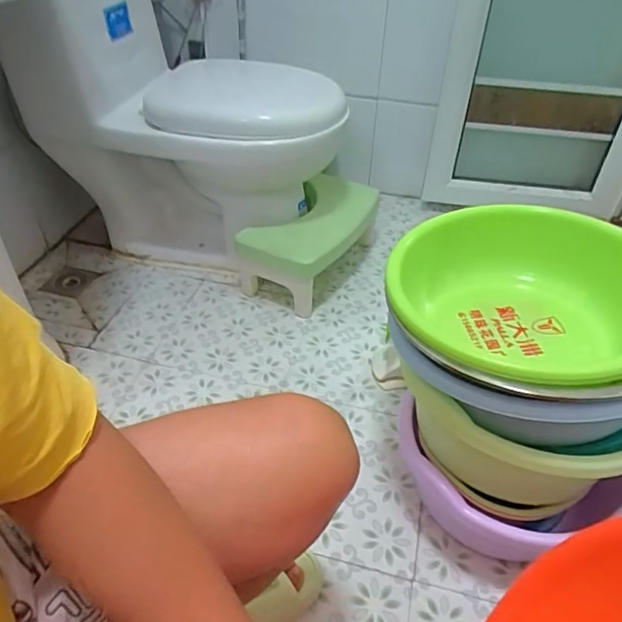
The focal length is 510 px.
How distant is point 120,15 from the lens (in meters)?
1.235

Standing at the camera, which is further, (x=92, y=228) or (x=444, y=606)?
(x=92, y=228)

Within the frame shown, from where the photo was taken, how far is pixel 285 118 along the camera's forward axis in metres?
1.187

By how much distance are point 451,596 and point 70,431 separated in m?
0.674

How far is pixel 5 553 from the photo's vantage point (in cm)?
36.9

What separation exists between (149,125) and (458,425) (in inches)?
36.50

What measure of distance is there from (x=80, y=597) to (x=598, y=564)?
387 millimetres

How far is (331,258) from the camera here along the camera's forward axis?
118.1 centimetres

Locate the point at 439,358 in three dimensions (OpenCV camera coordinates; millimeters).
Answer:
(142, 52, 565)

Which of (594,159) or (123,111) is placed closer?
(123,111)

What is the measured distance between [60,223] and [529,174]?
1.327m

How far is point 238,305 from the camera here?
128.5cm

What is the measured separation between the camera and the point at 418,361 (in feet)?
1.990

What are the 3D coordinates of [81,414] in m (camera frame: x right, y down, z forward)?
(-0.140, 0.063, 0.313)

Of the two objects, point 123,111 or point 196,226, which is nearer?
point 123,111

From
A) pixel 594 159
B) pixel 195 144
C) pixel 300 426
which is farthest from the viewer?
pixel 594 159

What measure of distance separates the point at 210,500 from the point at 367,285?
0.988 m

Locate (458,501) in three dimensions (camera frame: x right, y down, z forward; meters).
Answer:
(0.199, 0.257, 0.693)

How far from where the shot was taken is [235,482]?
15.75 inches

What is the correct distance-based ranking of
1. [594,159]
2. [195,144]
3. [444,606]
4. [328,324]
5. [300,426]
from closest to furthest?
[300,426] < [444,606] < [195,144] < [328,324] < [594,159]

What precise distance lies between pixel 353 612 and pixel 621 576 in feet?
1.532

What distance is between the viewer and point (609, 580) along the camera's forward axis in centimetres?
38.8

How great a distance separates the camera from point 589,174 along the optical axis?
1.387m
